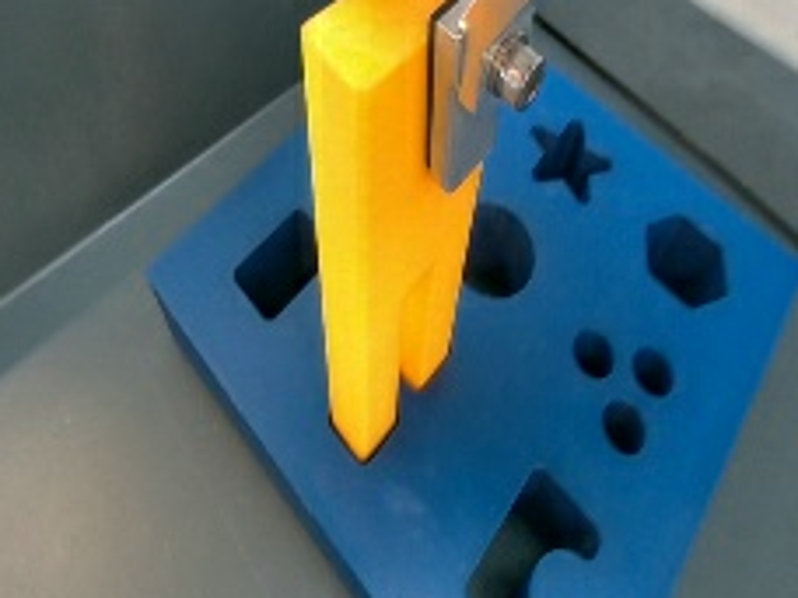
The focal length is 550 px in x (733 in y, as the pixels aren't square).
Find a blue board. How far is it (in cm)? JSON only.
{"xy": [544, 498], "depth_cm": 22.8}
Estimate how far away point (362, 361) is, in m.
0.176
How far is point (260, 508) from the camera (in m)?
0.252
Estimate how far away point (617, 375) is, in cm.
23.8
